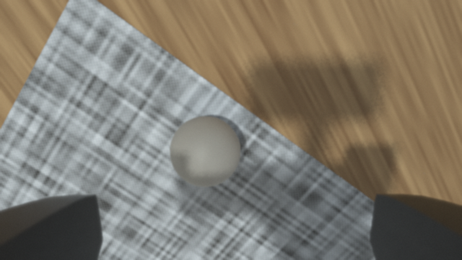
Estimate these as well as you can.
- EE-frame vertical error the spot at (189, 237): Down: 83 millimeters.
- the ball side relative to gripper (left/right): Left.
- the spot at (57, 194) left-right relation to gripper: Left.
